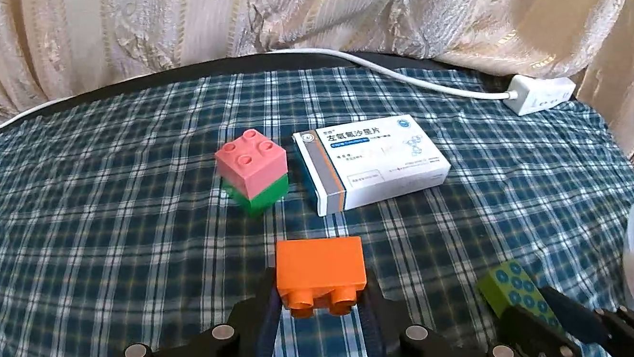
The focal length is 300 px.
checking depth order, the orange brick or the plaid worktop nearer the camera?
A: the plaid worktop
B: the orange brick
B

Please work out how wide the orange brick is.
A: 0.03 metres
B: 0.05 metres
A

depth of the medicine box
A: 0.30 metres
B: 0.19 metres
B

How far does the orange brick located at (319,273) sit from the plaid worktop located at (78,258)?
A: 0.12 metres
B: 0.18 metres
B

